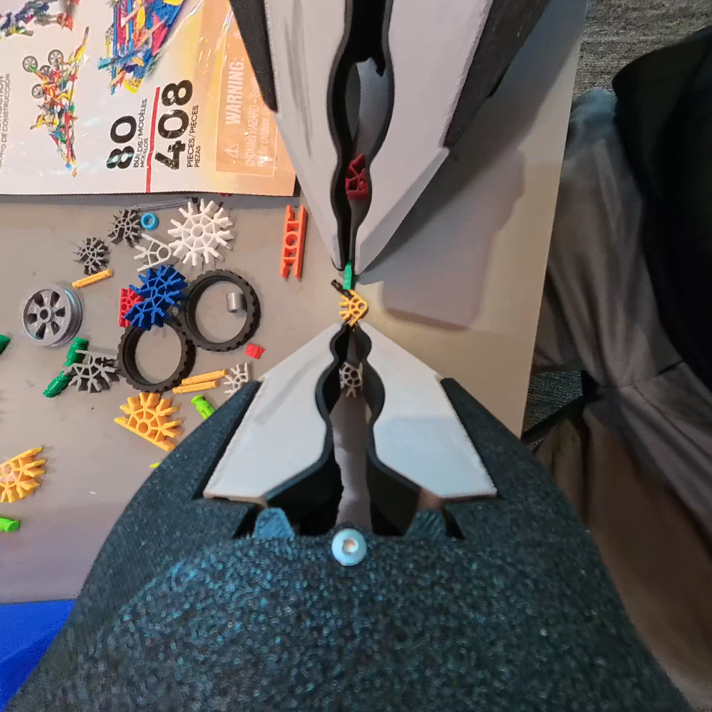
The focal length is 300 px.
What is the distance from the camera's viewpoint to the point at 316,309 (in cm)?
15.8

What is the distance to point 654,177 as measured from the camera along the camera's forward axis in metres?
0.20

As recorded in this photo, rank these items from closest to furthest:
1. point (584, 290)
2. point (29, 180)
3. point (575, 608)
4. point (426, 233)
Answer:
point (575, 608)
point (426, 233)
point (29, 180)
point (584, 290)

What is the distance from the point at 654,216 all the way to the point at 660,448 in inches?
6.47

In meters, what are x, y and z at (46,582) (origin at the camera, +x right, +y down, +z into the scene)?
(-0.178, 0.130, 0.172)

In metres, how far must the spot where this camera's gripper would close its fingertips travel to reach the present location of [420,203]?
0.07

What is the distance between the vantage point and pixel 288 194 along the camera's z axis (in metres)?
0.16

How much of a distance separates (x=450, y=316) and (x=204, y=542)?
129 millimetres

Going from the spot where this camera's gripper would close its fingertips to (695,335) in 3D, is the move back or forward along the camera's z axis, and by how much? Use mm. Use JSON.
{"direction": "forward", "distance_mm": 49}

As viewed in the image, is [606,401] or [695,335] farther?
[606,401]

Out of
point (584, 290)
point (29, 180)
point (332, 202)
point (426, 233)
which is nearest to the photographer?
point (332, 202)

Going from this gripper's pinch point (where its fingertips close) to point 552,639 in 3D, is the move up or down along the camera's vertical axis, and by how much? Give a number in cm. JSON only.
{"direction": "down", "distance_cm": 5.5}

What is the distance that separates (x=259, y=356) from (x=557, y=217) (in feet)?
0.81

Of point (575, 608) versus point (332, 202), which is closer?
point (575, 608)

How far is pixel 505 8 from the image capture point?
0.241 feet

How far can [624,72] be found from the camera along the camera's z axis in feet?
0.70

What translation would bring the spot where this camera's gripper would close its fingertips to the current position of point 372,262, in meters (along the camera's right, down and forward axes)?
(0.008, -0.033, 0.003)

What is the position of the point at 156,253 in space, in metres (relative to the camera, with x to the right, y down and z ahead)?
(-0.112, -0.058, 0.169)

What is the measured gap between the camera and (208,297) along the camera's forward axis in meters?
0.17

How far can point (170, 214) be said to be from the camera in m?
0.18

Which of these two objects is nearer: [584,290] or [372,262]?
[372,262]

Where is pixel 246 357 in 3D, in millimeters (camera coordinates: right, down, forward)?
(-60, 1, 163)

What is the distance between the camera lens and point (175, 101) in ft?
0.54

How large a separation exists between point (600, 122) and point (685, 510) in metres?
0.30

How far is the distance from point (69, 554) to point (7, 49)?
320 mm

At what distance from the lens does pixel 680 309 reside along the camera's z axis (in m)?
0.20

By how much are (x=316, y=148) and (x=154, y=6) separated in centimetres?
18.3
